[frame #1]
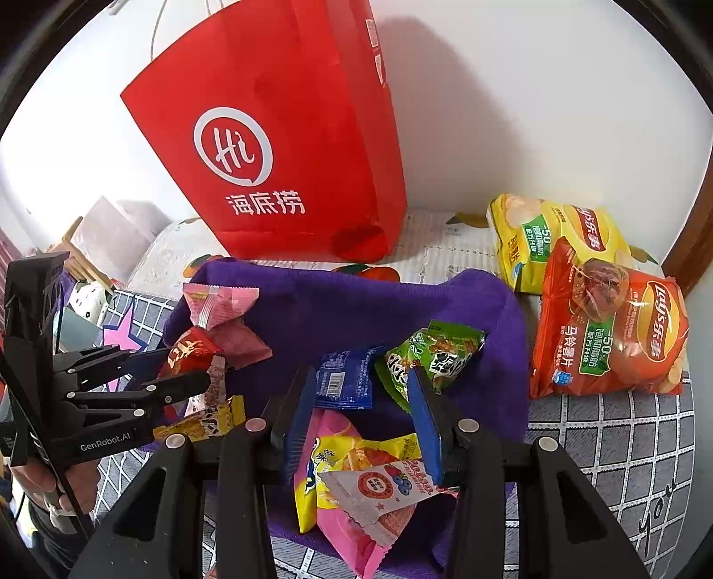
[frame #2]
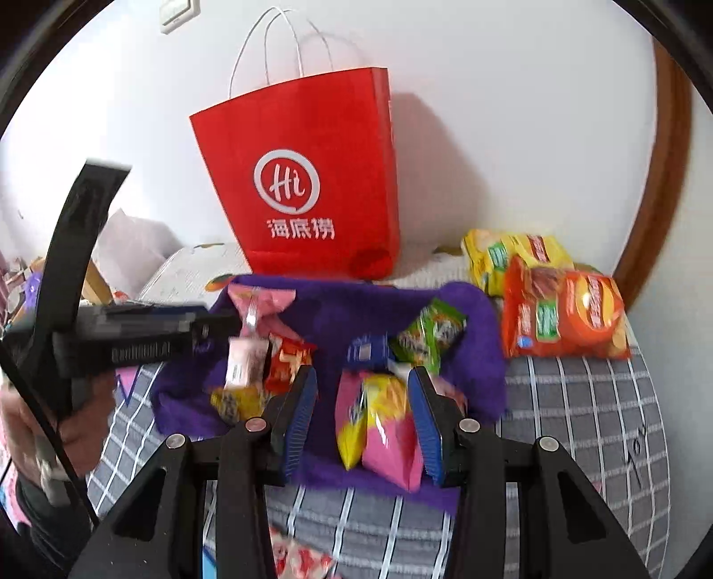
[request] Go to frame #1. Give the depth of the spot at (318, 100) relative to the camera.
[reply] 6 in
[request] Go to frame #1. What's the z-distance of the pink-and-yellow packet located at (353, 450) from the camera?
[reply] 5 in
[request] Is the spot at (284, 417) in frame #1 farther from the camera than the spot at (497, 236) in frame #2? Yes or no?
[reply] No
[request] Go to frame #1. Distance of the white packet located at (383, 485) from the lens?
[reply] 4 in
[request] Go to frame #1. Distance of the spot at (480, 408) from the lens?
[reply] 6 in
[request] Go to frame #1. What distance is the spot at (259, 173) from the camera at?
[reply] 8 in
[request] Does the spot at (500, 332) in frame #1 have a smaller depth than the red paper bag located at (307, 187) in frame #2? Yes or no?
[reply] Yes
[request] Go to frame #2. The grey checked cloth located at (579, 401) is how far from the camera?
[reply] 8 in
